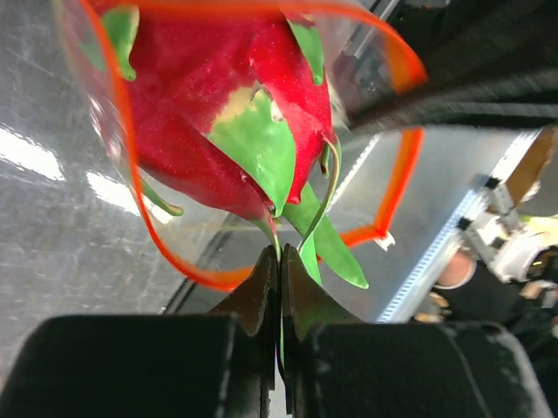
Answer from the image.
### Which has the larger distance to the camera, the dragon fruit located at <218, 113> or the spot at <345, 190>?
The spot at <345, 190>, it's more distant.

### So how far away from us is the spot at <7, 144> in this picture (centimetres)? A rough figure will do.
The camera is 28 centimetres from the spot at <7, 144>.

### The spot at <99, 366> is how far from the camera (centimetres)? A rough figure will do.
3 centimetres.

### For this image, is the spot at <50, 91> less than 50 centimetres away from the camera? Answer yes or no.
Yes.

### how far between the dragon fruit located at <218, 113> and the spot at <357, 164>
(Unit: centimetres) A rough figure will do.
My estimate is 43 centimetres.

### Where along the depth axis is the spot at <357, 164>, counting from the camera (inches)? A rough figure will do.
I'd estimate 20 inches.

